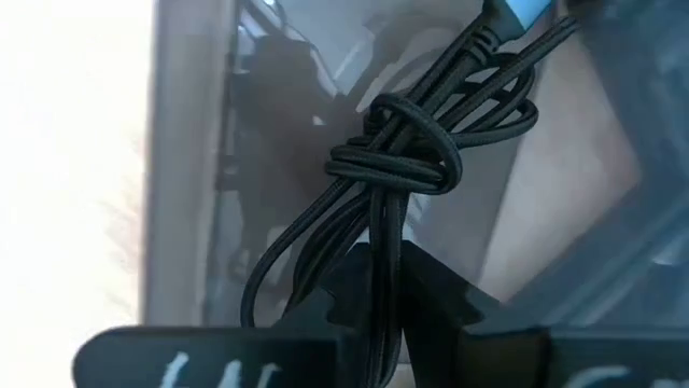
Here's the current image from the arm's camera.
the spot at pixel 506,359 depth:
43 mm.
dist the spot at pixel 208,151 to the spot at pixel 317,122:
36 mm.
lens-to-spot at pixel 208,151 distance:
109 mm.
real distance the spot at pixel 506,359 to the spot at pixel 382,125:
72 mm.
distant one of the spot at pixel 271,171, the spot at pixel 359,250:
The spot at pixel 271,171.
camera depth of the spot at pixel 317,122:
116 mm.
